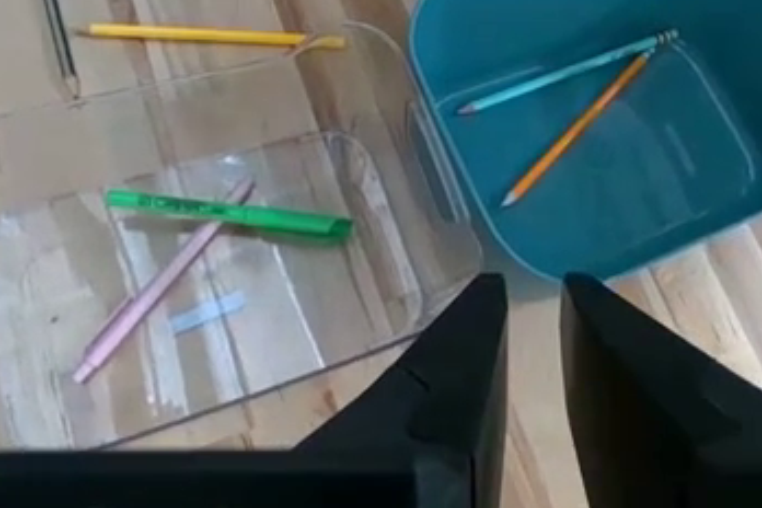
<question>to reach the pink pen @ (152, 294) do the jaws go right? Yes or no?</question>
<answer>No</answer>
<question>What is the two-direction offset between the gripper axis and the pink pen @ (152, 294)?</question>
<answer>195 mm left, 145 mm down</answer>
